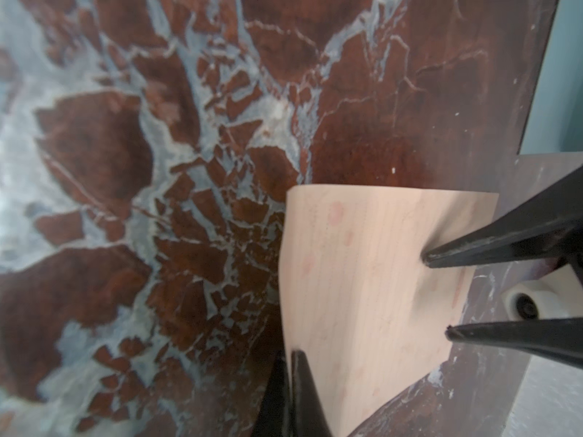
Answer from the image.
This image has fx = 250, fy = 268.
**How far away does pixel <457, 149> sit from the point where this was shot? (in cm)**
approx. 14.4 cm

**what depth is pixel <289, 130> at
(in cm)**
approx. 8.0 cm

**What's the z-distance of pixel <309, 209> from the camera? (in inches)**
approx. 3.7 in

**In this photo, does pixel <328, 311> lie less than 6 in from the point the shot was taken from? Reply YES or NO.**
YES

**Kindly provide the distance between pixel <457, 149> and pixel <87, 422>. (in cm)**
approx. 19.3 cm

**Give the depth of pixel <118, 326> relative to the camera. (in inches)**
approx. 2.6 in

